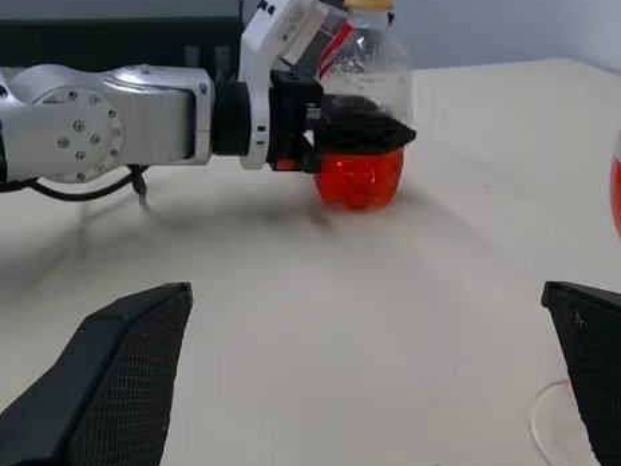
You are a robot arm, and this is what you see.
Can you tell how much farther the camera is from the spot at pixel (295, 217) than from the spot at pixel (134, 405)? around 34.5 cm
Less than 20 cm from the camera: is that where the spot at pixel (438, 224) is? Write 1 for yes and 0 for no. 0
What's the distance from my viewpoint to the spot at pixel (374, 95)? around 37.9 cm
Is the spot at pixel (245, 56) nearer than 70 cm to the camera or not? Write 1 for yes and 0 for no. 1
